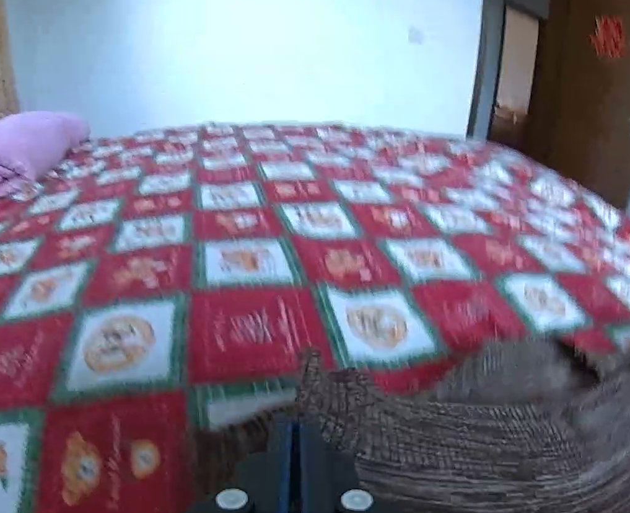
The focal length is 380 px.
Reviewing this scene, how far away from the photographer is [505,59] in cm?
360.4

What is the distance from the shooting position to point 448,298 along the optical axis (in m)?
0.33

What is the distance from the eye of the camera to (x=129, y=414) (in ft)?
0.61

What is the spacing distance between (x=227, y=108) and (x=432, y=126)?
1.19 meters

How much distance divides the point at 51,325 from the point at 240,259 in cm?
17.7

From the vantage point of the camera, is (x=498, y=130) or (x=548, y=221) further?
(x=498, y=130)

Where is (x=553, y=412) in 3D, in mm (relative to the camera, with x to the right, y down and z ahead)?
(161, 94, 200)

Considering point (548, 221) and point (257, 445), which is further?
point (548, 221)

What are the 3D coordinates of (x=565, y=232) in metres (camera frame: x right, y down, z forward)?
(0.416, -0.059, 0.534)

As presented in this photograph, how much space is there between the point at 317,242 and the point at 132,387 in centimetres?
24.7

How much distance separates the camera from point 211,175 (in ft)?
1.89

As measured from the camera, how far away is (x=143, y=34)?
1.48m

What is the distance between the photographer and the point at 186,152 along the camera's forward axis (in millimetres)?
735

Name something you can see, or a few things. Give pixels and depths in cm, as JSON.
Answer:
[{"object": "quilt", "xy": [88, 340], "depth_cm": 23.3}, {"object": "sweater", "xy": [584, 495], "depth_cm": 14.4}]

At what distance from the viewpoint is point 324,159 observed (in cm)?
70.8

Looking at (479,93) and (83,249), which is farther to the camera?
(479,93)

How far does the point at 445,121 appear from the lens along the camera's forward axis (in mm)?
2142

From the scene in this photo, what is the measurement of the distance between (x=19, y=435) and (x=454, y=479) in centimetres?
25.6
